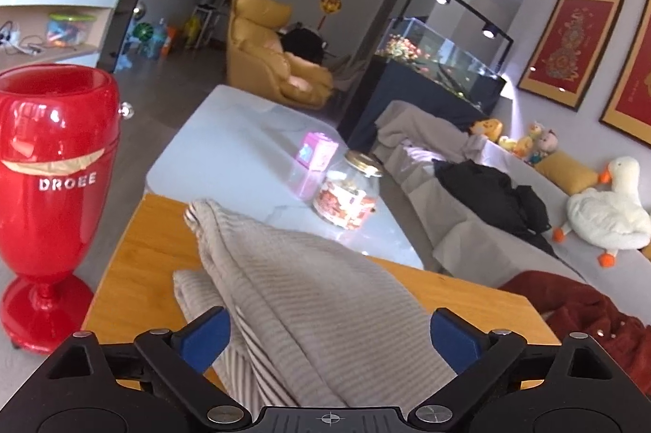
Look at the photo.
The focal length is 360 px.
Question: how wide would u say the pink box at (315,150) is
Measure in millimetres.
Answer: 89 mm.

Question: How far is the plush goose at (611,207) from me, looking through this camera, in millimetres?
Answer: 1293 mm.

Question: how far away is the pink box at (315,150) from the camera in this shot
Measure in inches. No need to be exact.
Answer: 37 in.

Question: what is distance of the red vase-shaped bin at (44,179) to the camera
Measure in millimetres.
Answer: 356 mm.

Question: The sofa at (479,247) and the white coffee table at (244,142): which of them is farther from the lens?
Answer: The sofa.

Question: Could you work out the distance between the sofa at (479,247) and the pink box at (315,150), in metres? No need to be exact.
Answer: 0.71 m.

